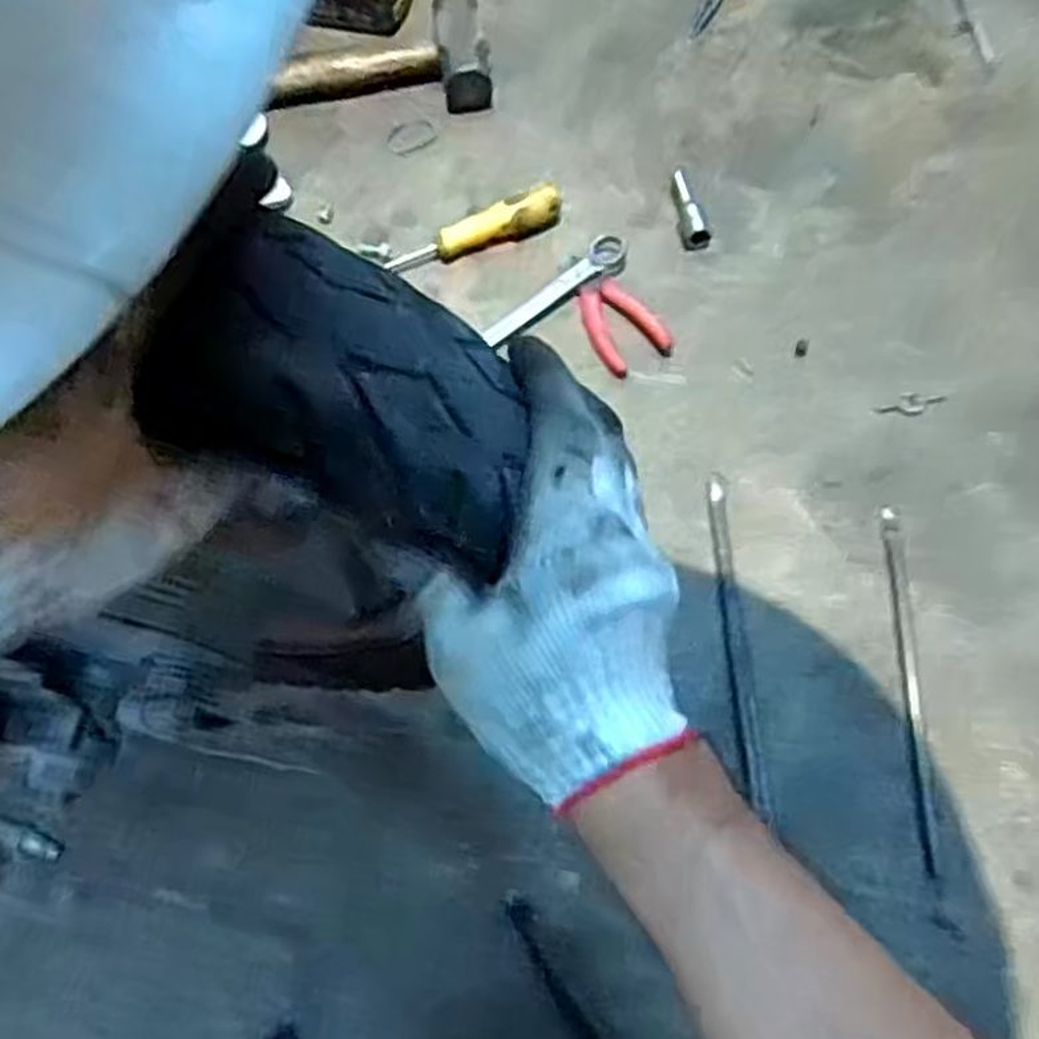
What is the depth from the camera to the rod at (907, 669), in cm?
59.8
